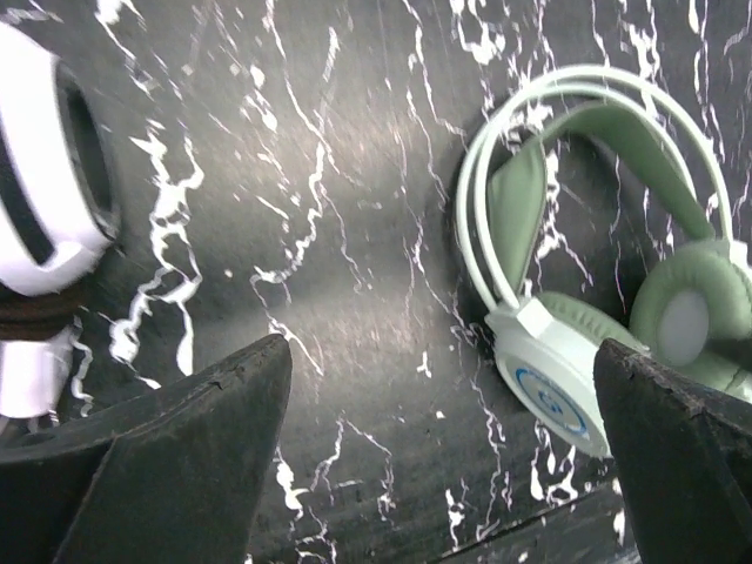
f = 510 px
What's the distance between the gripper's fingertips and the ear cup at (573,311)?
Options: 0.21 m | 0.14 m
0.14 m
